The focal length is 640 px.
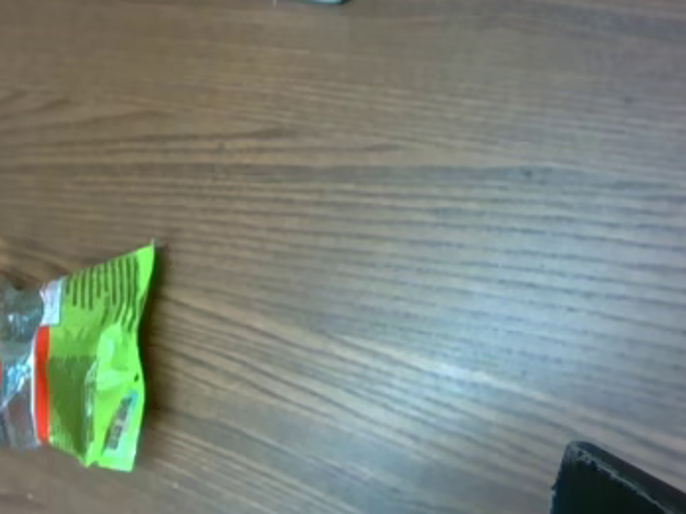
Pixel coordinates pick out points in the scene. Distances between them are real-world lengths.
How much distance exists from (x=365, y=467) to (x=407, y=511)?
0.031 metres

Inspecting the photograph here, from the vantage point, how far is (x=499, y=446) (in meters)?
0.356

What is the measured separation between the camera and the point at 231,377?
1.295ft

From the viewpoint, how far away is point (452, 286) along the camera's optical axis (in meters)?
0.377

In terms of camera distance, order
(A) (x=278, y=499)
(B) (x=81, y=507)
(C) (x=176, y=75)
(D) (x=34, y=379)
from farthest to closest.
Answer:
(C) (x=176, y=75) → (B) (x=81, y=507) → (A) (x=278, y=499) → (D) (x=34, y=379)

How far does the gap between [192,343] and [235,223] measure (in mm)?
83

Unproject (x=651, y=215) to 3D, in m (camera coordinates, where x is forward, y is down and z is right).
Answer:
(0.362, -0.022, 0.158)

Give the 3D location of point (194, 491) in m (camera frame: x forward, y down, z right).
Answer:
(0.387, 0.144, -0.092)

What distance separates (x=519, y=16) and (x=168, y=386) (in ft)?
1.031

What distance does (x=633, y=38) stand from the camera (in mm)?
381

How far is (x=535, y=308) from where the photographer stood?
0.365 meters

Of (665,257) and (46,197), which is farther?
(46,197)

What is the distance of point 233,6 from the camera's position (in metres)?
0.447

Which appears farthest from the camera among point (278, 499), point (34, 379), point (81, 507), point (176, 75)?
point (176, 75)

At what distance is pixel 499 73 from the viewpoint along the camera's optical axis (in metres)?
0.394

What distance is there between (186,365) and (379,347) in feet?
0.407

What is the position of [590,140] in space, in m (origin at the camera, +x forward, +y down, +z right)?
(0.376, -0.065, 0.134)

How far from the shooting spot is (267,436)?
1.257ft

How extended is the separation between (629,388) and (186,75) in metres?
0.335

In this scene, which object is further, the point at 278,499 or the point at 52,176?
the point at 52,176

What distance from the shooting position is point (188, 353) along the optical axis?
40.4cm

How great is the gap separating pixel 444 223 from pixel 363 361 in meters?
0.093
